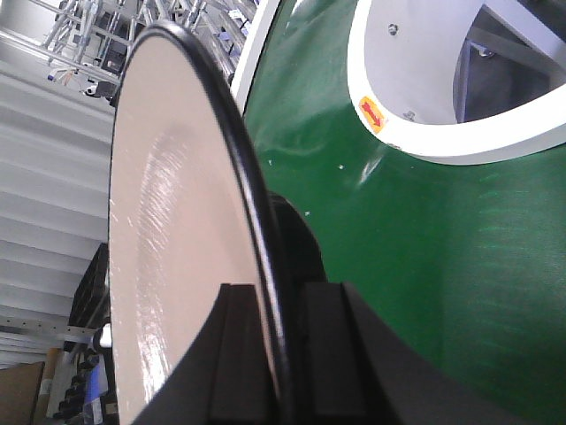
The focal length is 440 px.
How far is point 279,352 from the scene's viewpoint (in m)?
0.087

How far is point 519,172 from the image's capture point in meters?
0.419

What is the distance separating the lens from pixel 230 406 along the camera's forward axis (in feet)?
0.246

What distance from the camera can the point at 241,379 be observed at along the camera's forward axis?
8.1 cm

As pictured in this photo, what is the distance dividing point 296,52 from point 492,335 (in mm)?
679

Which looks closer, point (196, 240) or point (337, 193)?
point (196, 240)

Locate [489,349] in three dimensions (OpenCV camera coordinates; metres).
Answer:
(0.183, 0.135, 0.394)

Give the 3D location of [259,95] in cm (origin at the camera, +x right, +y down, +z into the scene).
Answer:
(-5.4, -23.1, 98.0)

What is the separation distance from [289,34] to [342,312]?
92.6cm

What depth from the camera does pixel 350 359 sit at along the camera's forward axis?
87 mm

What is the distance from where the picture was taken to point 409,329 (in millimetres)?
471

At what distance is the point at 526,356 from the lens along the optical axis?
1.204ft

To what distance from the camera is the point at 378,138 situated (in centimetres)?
61.0

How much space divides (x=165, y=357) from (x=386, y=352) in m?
0.162

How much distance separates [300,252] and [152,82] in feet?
0.321

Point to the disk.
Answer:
[169, 248]

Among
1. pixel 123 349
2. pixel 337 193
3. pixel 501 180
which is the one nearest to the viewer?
pixel 123 349

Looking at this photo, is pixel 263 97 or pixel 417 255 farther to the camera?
pixel 263 97
